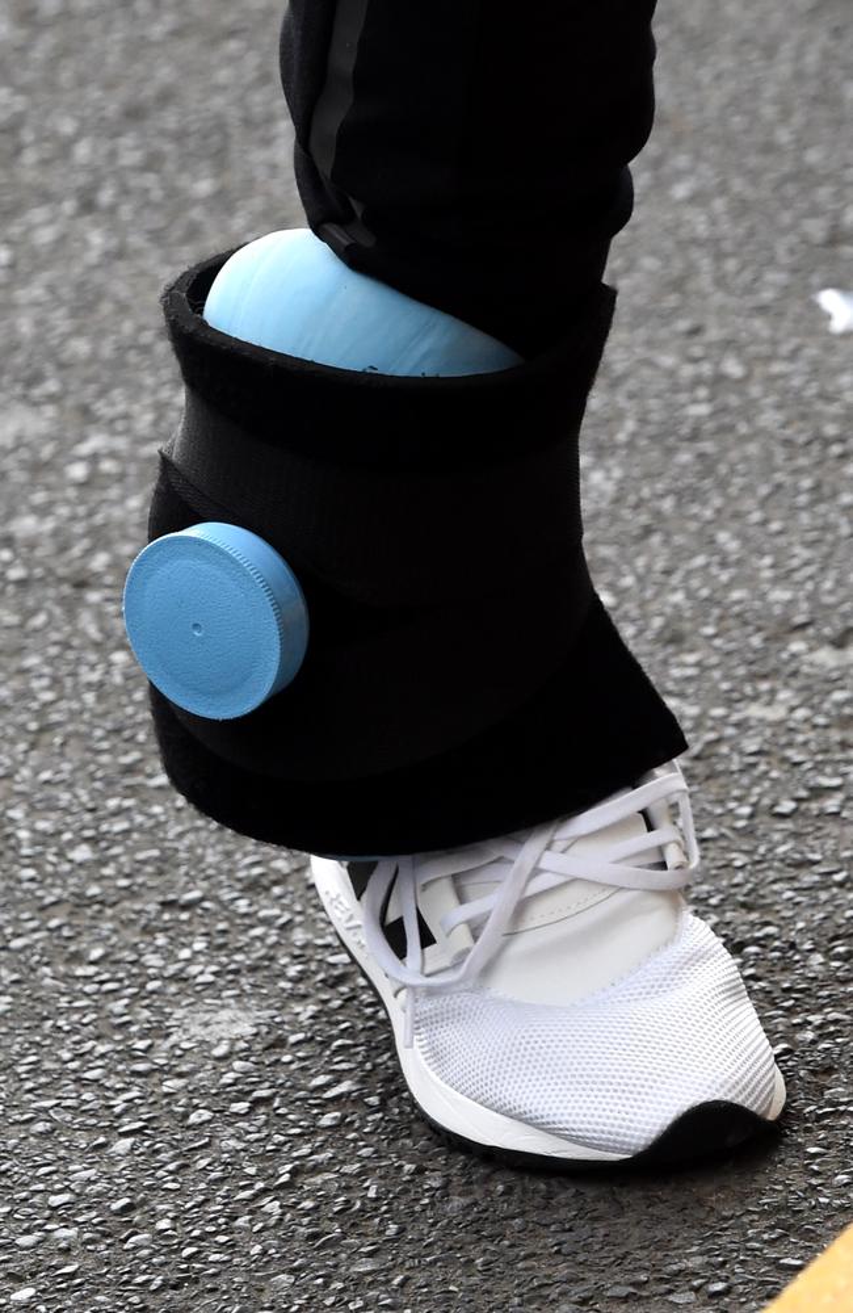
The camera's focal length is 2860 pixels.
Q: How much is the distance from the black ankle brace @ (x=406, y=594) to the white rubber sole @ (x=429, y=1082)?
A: Just about 166 mm.
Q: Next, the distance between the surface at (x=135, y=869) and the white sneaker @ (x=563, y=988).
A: Roughly 250 mm in a straight line.
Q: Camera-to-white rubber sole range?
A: Depth: 951 mm.
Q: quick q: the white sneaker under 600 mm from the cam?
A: no
